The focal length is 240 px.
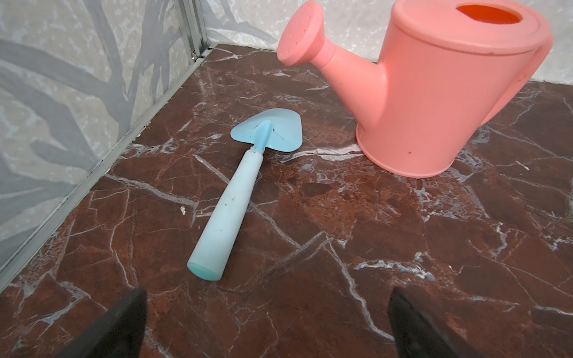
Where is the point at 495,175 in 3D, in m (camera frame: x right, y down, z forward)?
(0.196, -0.004, 0.248)

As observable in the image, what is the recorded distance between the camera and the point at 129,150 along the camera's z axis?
253 millimetres

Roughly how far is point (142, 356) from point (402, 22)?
0.876ft

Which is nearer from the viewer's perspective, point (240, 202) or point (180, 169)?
point (240, 202)

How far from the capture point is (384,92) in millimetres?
198

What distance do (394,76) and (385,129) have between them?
0.146 feet

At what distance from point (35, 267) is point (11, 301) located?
0.023 m

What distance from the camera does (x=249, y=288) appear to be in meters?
0.180

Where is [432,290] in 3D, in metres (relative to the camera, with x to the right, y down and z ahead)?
(0.102, 0.073, 0.186)

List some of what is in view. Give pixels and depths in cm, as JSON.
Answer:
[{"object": "blue trowel", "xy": [233, 202], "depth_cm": 18.8}]

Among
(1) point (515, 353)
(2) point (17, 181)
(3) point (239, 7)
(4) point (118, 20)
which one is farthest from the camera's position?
(3) point (239, 7)

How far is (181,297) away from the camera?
0.572 feet

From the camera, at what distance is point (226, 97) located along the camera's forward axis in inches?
12.29

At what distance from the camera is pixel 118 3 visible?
0.283 metres

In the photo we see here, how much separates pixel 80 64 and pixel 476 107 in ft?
1.269

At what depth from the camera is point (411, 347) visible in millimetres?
88

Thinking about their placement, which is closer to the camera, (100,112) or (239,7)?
(100,112)

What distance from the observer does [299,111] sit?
297 millimetres
